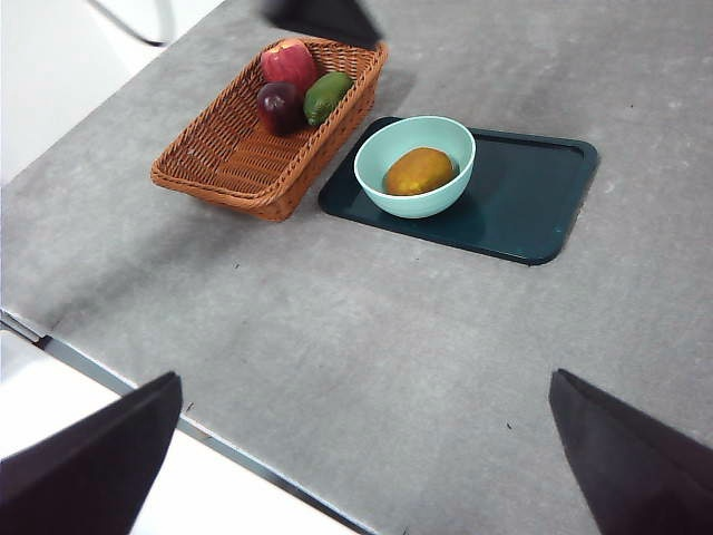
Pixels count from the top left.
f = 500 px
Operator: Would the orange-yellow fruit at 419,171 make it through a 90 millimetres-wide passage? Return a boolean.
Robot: true
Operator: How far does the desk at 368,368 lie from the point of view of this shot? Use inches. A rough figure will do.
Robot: Roughly 17 inches.
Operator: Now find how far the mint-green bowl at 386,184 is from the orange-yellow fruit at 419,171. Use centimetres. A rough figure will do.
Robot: ~4 centimetres
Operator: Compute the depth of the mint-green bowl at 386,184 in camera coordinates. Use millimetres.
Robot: Somewhere near 521 millimetres.
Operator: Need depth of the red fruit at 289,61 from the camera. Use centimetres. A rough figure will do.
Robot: The camera is 64 centimetres from the red fruit at 289,61.
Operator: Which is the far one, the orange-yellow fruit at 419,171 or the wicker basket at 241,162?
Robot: Looks like the wicker basket.
